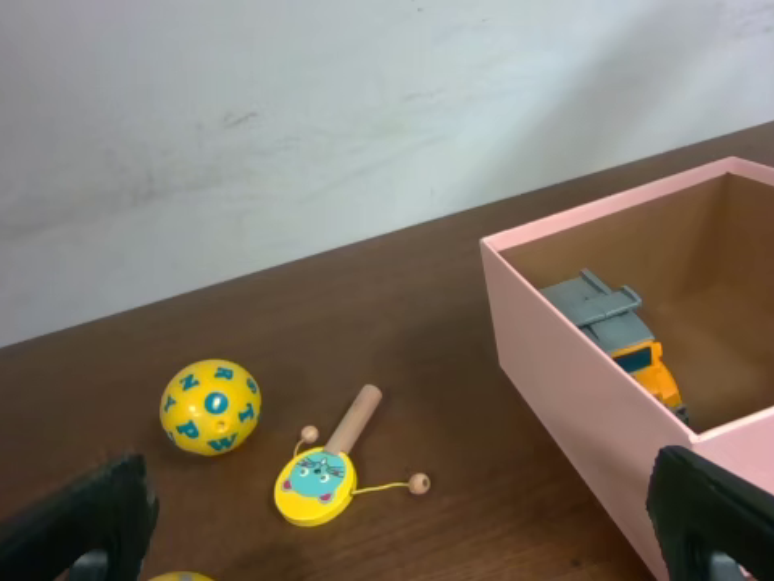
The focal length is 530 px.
### Judging by the picture, is the one-eyed yellow ball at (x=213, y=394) right of the gripper or left of it?
Left.

### What 3D move in camera directions (left/right, up/down, forward/back) takes the one-eyed yellow ball at (x=213, y=394) to the position of the wooden handle at (x=357, y=418)? (Unit: centimeters) A rough figure will do.
Right by 9 cm; down by 2 cm; forward by 2 cm.

